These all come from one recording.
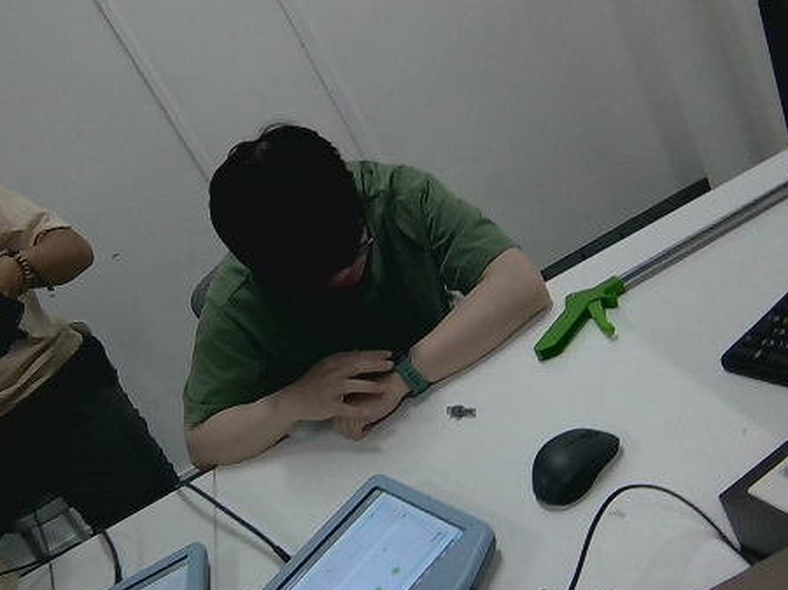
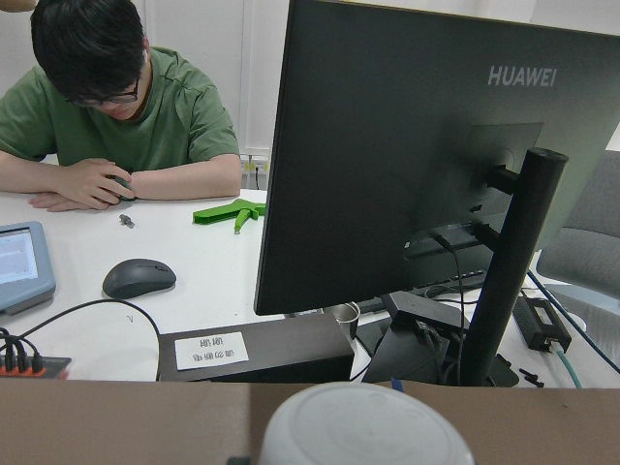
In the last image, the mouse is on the left.
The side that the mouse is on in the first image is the right.
